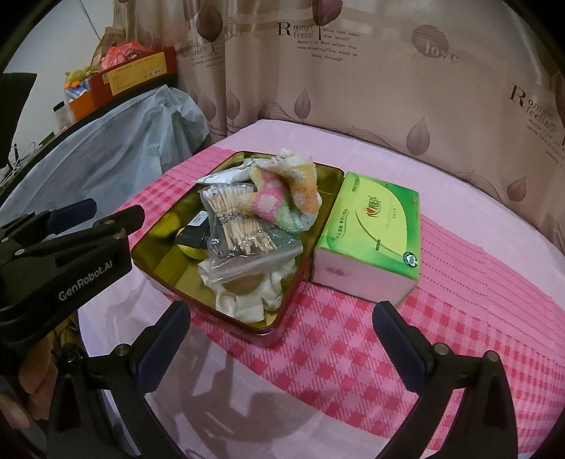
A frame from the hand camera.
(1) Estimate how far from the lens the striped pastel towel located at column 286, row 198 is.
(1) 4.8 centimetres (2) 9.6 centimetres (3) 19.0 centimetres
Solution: (3)
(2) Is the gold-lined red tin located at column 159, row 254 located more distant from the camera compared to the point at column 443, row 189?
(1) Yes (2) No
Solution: (2)
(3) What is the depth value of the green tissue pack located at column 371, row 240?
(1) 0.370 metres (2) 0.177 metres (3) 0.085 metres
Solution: (2)
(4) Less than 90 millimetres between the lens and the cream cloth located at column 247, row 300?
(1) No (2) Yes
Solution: (1)
